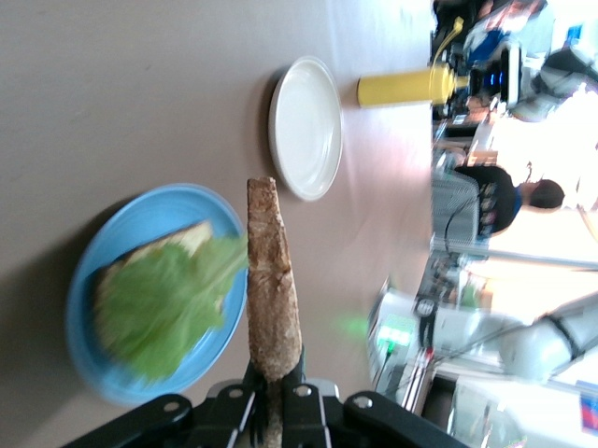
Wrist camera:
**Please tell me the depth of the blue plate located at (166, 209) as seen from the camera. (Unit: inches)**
13.6 inches

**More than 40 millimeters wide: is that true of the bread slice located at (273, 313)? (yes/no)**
no

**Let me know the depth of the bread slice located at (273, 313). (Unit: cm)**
13.4 centimeters

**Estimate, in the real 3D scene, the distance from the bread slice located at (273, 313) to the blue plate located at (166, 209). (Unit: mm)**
247 millimeters

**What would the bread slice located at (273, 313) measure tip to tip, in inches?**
3.3 inches

